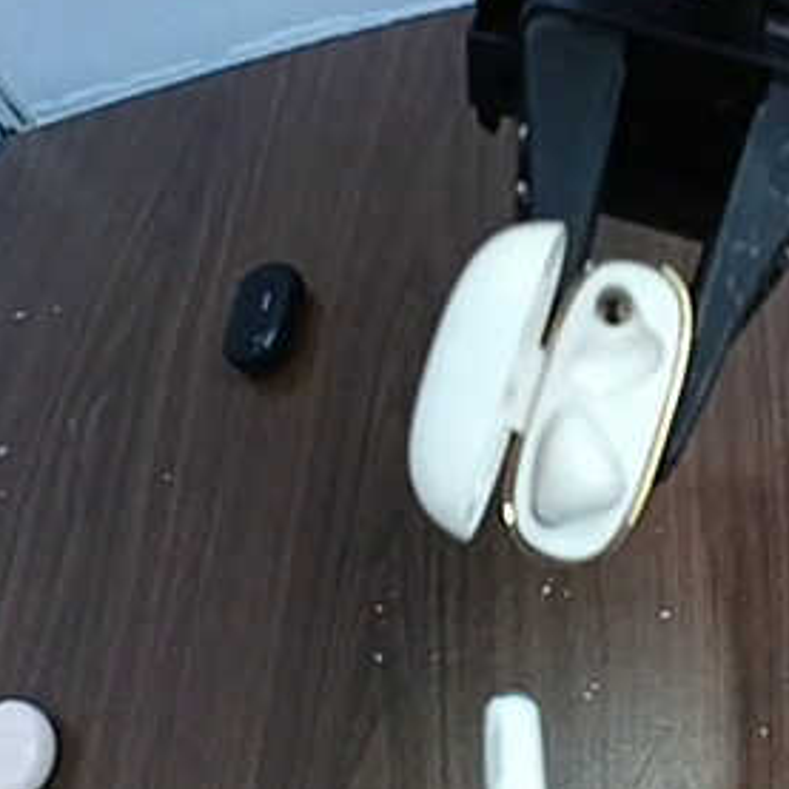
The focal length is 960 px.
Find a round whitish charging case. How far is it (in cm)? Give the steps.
Position in the image: (582, 391)
Opposite edges: (428, 359), (666, 425)
Span in the image = sqrt((666 - 428)^2 + (425 - 359)^2) = 247 px
True span ≈ 4.1 cm
Distance = focal length * true span / span in the image = 960 * 4.1 / 247 = 15.9 cm
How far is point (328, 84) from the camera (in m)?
0.63
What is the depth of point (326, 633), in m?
0.40
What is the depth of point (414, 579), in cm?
40.1
